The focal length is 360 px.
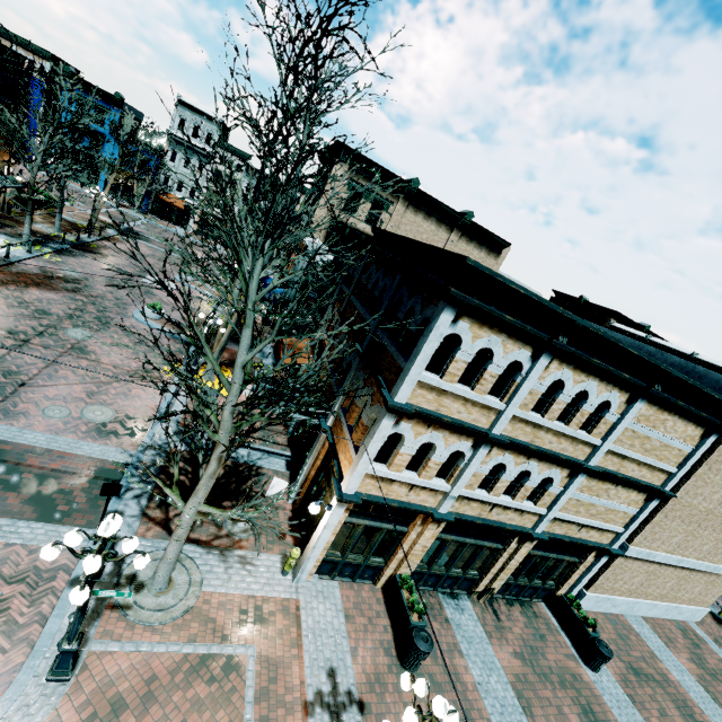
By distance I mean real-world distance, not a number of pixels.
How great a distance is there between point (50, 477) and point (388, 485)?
9236mm

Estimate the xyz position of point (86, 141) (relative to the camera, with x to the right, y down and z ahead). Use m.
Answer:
(-32.41, -25.89, 42.59)

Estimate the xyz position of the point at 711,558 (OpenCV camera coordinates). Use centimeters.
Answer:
(1524, 862, 1571)

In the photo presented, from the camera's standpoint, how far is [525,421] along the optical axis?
32.0 ft

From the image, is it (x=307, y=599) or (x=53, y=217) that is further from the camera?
(x=53, y=217)

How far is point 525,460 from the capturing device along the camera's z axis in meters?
10.4

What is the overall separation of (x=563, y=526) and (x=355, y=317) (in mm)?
10079

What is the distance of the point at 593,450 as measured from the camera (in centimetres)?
1082

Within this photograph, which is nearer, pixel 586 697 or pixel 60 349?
pixel 586 697

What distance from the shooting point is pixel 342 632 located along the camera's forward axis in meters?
9.53

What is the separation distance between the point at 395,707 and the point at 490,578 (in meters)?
5.43

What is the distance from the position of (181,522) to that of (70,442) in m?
6.14

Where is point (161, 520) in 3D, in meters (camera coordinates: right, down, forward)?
(-5.56, 4.46, 10.09)

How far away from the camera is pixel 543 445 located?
33.8ft

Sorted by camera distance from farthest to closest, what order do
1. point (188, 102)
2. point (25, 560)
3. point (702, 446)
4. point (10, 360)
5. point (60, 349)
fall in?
point (188, 102) → point (60, 349) → point (10, 360) → point (702, 446) → point (25, 560)

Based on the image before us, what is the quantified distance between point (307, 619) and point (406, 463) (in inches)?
190

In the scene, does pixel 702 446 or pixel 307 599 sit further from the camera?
pixel 702 446

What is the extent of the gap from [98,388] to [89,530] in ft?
21.6

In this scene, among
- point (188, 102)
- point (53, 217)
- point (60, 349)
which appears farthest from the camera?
point (188, 102)

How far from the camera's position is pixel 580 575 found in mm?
13750

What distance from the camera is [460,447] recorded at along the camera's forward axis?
9586mm

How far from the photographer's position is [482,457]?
9742 mm

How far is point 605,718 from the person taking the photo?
10812mm
